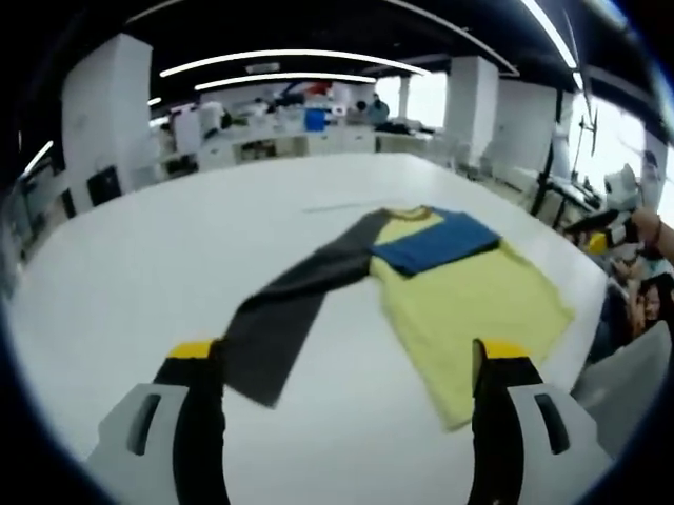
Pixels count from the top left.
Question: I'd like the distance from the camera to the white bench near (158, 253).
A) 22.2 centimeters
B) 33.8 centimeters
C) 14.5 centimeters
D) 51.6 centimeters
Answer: B

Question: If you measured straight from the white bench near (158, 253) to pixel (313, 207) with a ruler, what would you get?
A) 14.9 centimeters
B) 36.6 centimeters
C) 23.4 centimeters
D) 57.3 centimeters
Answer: B

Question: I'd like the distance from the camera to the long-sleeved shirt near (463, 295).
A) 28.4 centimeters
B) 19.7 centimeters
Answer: A

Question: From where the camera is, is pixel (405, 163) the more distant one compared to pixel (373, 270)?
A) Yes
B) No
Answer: A

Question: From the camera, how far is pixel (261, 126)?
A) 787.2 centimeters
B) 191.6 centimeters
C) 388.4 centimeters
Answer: B

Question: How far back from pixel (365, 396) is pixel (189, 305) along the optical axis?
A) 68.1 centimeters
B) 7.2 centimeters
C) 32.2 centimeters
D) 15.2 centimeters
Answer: B

